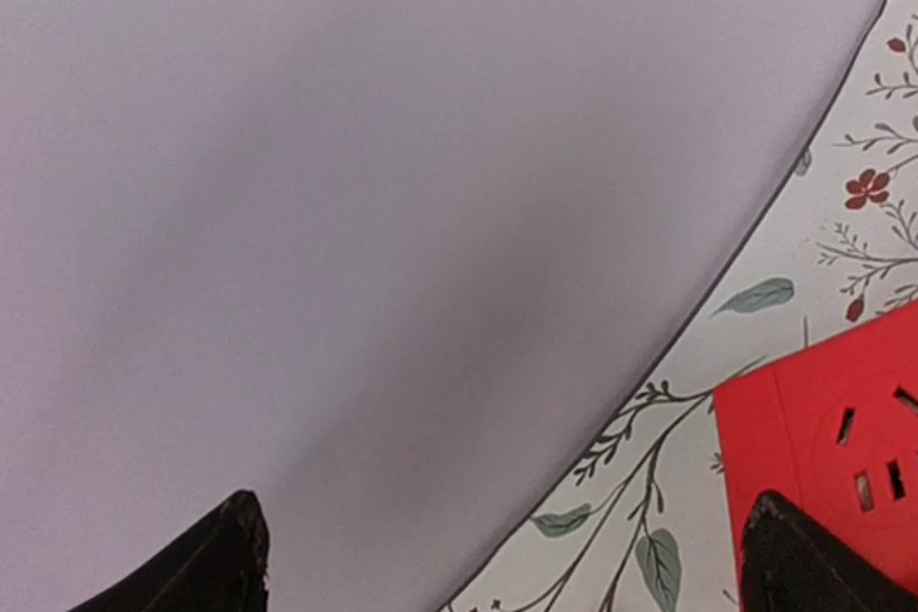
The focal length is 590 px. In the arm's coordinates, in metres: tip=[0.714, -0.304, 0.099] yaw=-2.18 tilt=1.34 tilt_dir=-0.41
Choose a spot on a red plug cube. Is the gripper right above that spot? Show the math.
Red plug cube: pixel (879, 428)
Spot straight below the gripper: (713, 597)
Gap right in the image: about 0.062 m
Gap up in the image: about 0.009 m
Image right, in the arm's axes = (cos(yaw), sin(yaw)) = (cos(-2.18), sin(-2.18)) = (-0.572, -0.820)
Image up, in the arm's axes = (-sin(yaw), cos(yaw)) = (0.820, -0.572)
Move = gap right * image right + gap up * image up = 0.062 * (-0.572, -0.820) + 0.009 * (0.820, -0.572) = (-0.028, -0.056) m
Goal = tip + move = (0.714, -0.304) + (-0.028, -0.056) = (0.686, -0.360) m
Distance to move = sqrt((-0.028)^2 + (-0.056)^2) = 0.063 m
Lined up (within 0.02 m)? 0.063 >= 0.02, so no
